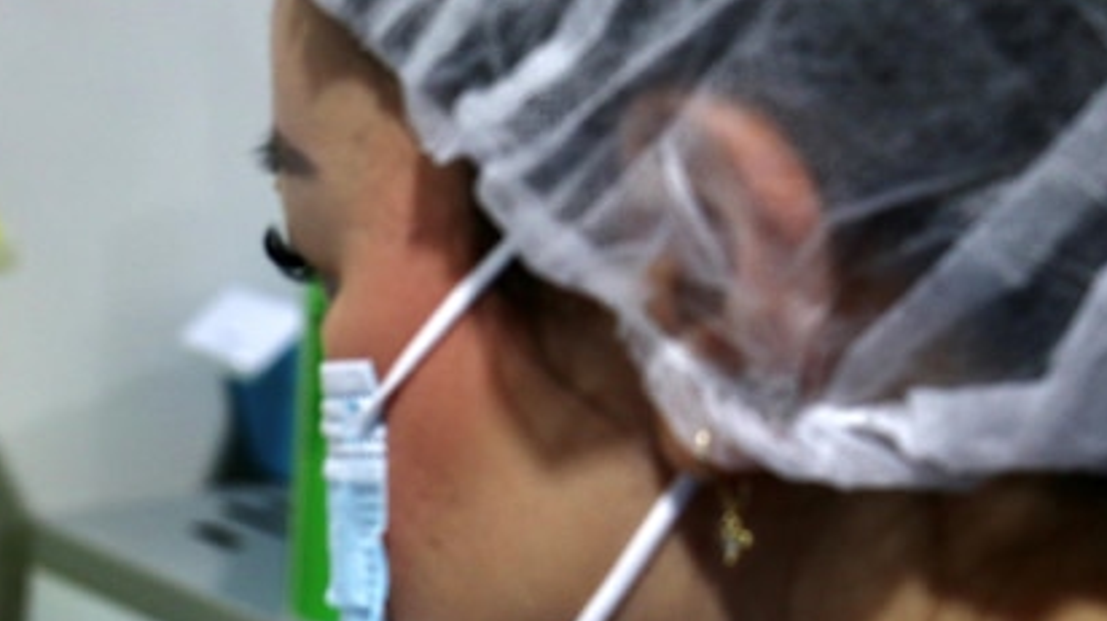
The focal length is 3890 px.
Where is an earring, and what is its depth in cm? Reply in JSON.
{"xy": [729, 504], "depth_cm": 71.1}
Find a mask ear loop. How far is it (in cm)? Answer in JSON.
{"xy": [630, 568], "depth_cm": 72.1}
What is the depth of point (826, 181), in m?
0.67
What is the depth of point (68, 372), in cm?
128.7
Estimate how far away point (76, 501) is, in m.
1.30
